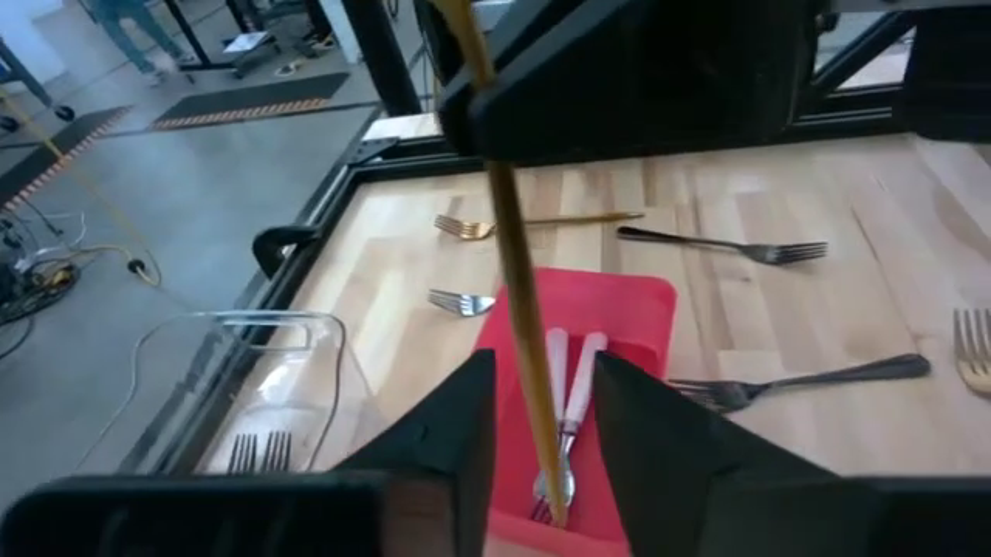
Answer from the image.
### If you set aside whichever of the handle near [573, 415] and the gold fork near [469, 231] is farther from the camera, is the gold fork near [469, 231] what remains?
no

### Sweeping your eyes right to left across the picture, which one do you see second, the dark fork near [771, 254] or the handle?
the handle

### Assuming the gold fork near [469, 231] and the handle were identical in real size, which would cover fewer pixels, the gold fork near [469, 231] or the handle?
the gold fork

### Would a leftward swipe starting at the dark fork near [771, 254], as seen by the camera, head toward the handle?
yes

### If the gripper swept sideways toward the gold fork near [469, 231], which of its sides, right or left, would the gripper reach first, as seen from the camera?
right

